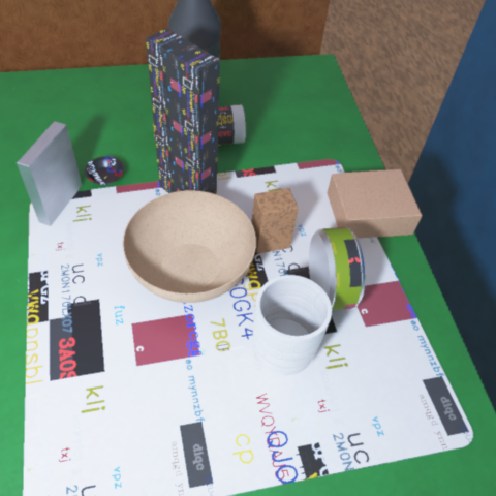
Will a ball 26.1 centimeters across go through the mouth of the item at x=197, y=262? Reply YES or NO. NO.
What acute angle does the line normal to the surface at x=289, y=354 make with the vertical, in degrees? 88
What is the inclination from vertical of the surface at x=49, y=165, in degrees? 0
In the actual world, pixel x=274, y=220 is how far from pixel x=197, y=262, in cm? 10.0
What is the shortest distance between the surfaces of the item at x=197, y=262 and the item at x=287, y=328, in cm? 3.5
